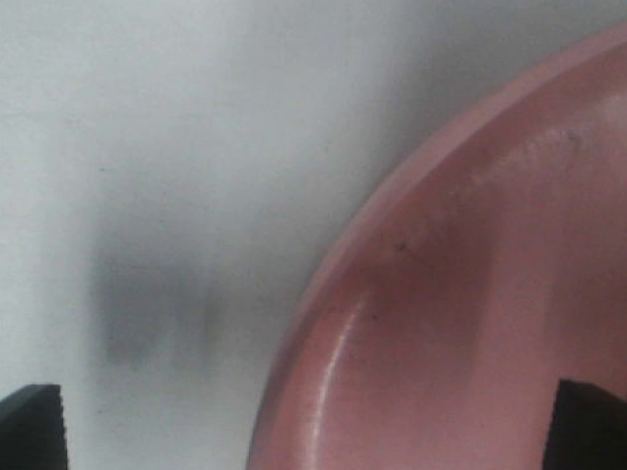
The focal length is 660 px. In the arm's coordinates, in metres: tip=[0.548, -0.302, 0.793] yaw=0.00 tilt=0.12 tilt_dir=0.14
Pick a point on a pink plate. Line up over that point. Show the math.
Pink plate: pixel (545, 244)
Going straight down, the gripper lands at: (289, 356)
Error right in the image ≈ 0.057 m
Error up in the image ≈ 0.025 m
Image right, in the arm's axes = (cos(yaw), sin(yaw)) = (cos(0.00), sin(0.00)) = (1.000, 0.000)
Image up, in the arm's axes = (-sin(yaw), cos(yaw)) = (0.000, 1.000)
Move = error right × image right + error up × image up = 0.057 × (1.000, 0.000) + 0.025 × (0.000, 1.000) = (0.057, 0.025) m
New position = tip + move = (0.548, -0.302) + (0.057, 0.025) = (0.605, -0.277) m
Length of the move = √(0.057² + 0.025²) = 0.062 m
Lined up before the move (within 0.02 m)? 0.062 ≥ 0.02, so no
